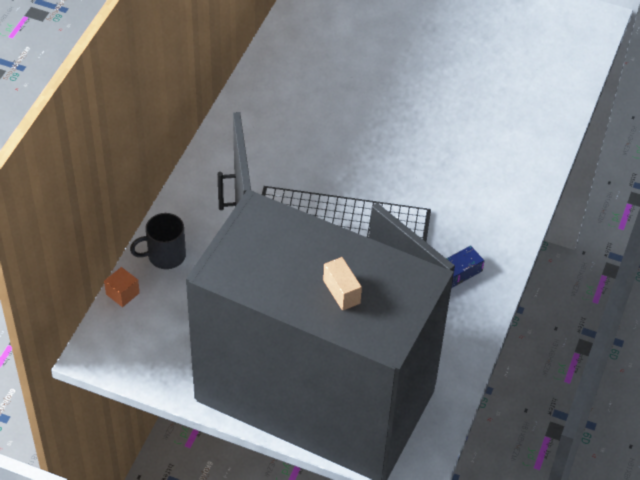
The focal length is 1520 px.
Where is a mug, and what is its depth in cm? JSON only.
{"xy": [163, 241], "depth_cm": 313.4}
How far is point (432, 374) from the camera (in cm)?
283.4
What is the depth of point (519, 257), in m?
3.139
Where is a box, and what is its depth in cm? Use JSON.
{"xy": [342, 283], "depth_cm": 254.7}
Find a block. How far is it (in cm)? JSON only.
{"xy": [121, 287], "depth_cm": 300.5}
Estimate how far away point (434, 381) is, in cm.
288.7
